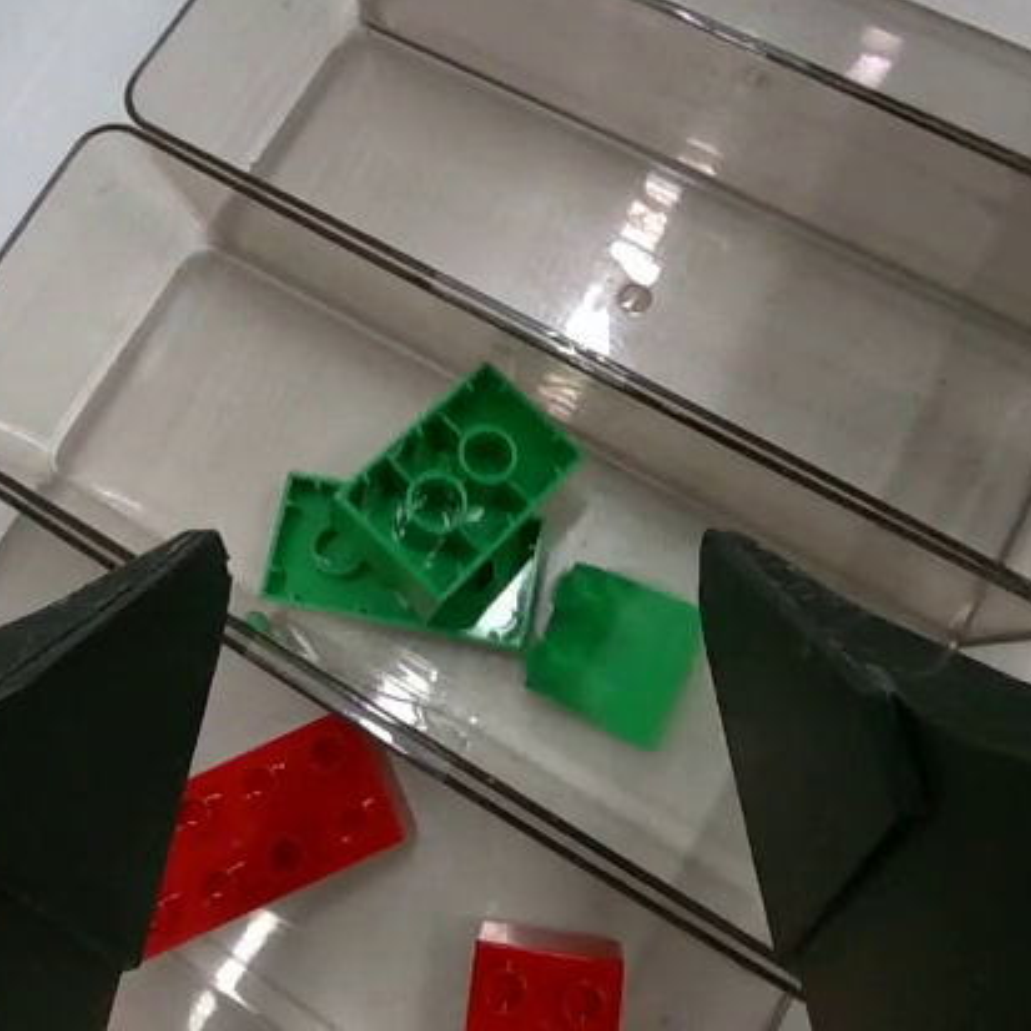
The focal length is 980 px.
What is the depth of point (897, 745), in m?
0.077
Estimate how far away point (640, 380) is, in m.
0.199
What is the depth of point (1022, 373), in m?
0.245
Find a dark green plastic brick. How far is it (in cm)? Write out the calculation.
Location: (617, 650)
Opposite edges: (548, 627), (684, 682)
Span in the image = √((684 - 548)² + (682 - 627)²) = 147 px
True span ≈ 3.4 cm
Depth = focal length · true span / span in the image = 980 · 3.4 / 147 = 22.7 cm
